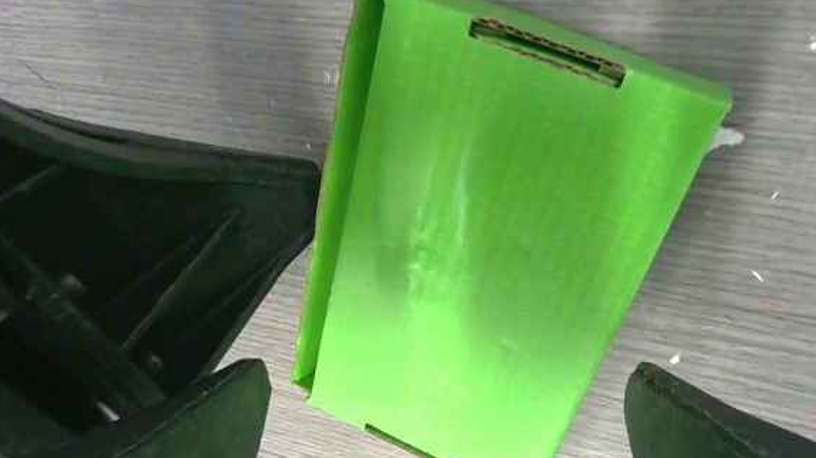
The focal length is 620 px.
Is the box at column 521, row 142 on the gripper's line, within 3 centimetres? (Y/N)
N

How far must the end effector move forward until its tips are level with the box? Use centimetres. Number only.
3.5

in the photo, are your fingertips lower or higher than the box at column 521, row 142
lower

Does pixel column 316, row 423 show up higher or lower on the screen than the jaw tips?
lower

